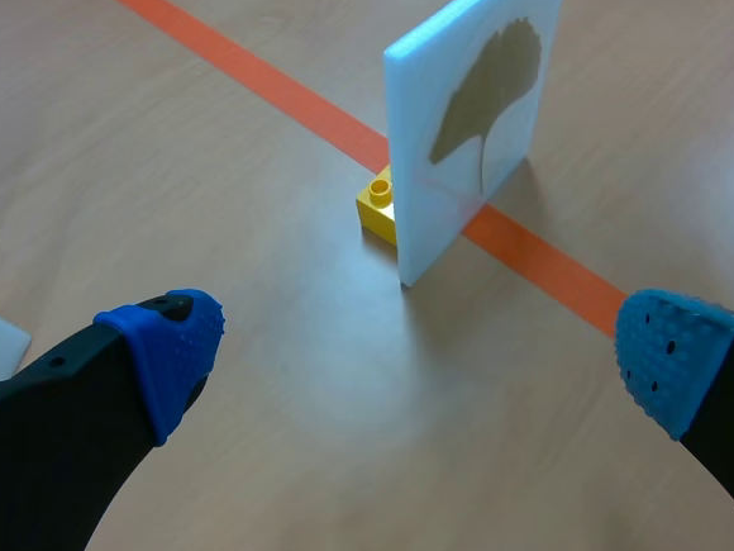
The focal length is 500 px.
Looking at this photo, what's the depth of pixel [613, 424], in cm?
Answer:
16.9cm
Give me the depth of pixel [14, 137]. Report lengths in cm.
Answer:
27.0cm
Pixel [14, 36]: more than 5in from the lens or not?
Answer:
yes
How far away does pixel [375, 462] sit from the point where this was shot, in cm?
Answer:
17.2cm
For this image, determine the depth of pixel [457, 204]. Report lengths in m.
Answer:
0.193m
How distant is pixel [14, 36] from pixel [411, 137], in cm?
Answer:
30.7cm
